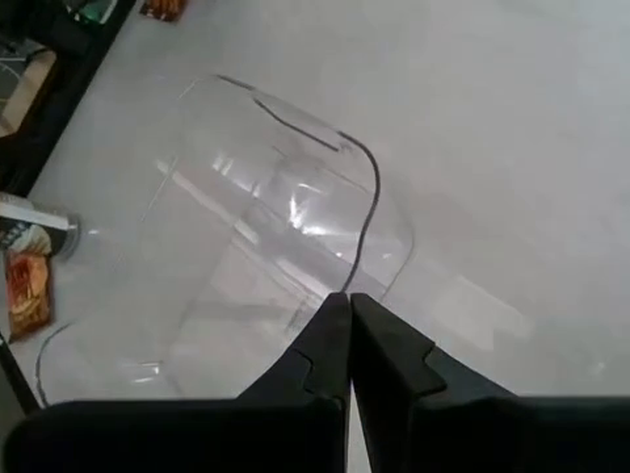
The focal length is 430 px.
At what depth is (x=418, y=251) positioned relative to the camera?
30.3 cm

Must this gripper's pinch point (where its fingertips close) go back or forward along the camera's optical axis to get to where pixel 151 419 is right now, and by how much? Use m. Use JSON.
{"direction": "back", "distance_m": 0.074}

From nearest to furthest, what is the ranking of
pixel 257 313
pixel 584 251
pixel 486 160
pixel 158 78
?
pixel 584 251 → pixel 486 160 → pixel 257 313 → pixel 158 78

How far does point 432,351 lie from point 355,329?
0.018 m

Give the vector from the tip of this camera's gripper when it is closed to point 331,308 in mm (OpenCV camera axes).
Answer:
(-5, -3, -14)

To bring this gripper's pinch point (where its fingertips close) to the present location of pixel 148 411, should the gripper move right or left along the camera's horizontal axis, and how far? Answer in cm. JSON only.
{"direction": "left", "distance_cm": 2.3}

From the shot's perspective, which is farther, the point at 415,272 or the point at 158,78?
the point at 158,78

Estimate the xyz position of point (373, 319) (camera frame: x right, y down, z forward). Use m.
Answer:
(0.012, 0.017, 0.088)

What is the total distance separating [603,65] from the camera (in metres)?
0.272

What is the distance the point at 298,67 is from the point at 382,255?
19.7 centimetres

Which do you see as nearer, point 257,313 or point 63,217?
point 257,313

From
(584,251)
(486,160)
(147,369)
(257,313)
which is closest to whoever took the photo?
(584,251)

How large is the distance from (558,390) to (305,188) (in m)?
0.228

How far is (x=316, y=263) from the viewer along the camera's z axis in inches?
13.38

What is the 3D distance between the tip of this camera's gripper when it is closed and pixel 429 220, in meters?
0.211

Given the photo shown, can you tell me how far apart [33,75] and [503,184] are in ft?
2.059

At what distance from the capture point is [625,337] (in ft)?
0.780

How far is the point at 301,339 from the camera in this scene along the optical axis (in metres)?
0.078

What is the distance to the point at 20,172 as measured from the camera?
0.564 meters

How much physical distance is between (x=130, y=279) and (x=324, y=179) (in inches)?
9.38

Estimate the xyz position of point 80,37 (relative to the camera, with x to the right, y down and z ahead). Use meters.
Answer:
(-0.299, -0.254, 0.537)

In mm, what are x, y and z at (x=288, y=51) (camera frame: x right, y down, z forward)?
(-26, -175, 404)

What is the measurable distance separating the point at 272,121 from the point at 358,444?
0.911 feet

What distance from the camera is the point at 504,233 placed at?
10.98 inches

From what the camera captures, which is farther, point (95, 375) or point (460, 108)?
point (95, 375)

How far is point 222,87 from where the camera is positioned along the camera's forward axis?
1.433 feet

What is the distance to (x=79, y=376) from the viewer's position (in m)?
0.447
